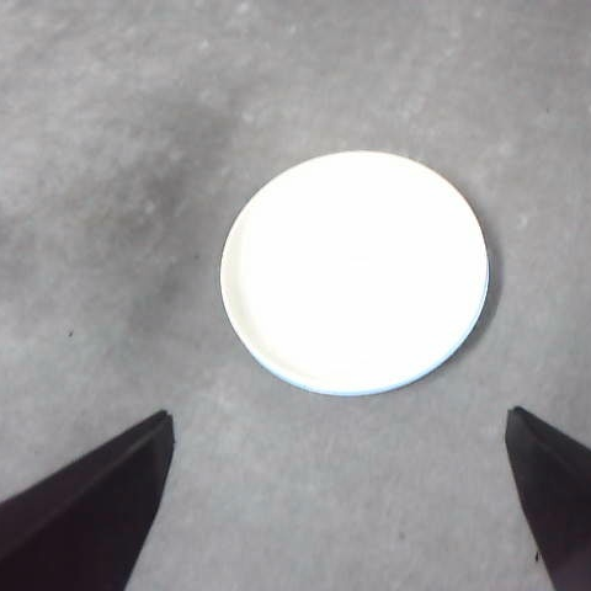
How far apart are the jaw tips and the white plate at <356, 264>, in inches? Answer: 13.1 in away.
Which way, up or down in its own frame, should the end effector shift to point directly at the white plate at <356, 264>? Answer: The gripper should go down.
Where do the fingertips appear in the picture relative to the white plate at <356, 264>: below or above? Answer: The fingertips appear below the white plate at <356, 264> in the picture.
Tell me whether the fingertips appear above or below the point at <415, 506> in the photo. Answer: The fingertips appear above the point at <415, 506> in the photo.
